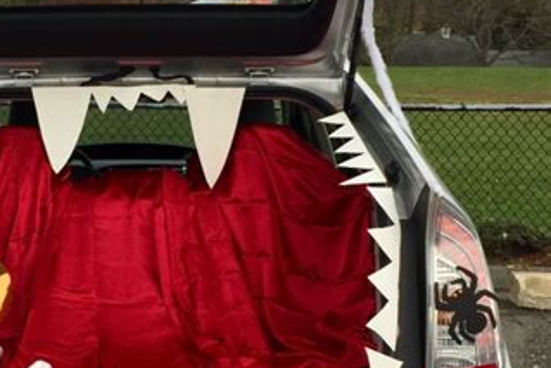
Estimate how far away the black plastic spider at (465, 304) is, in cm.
224.2
